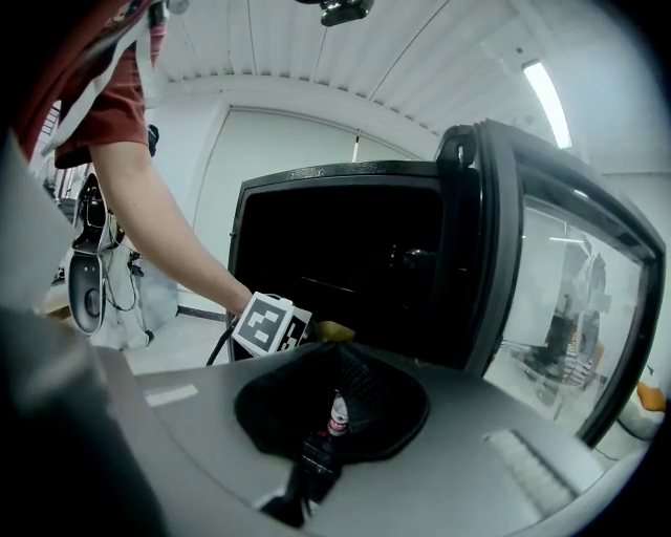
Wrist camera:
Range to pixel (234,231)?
I'd say 0.272 meters.
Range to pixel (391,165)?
I'd say 0.148 meters.
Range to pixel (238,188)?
I'd say 1.503 meters.
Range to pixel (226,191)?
I'd say 1.469 meters.
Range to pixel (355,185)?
I'd say 0.166 meters.
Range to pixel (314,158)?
I'd say 1.680 meters.
